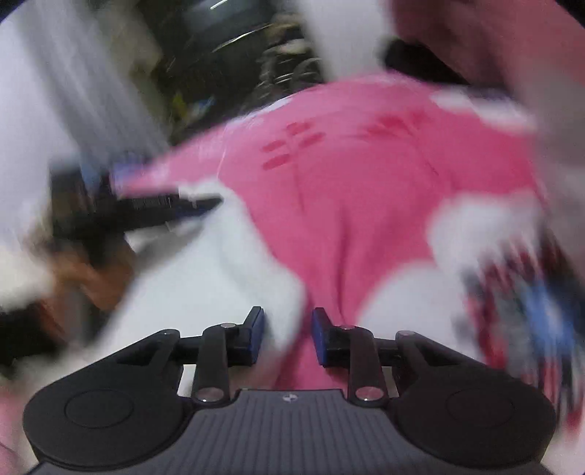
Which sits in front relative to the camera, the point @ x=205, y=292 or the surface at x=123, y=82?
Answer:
I'd say the point @ x=205, y=292.
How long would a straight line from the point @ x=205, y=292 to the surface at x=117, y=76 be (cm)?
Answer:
164 centimeters
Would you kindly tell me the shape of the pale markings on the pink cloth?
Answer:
Rounded, blurry patches
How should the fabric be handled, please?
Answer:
Pinch a fold gently
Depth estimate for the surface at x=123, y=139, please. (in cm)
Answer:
I'd say 132 centimeters.
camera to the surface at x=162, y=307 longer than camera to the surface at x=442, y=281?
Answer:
yes
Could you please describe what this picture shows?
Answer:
A black gripper is close to soft, pink and white fabric, with a blurry dark mechanical arm and other patterned cloth in the background.
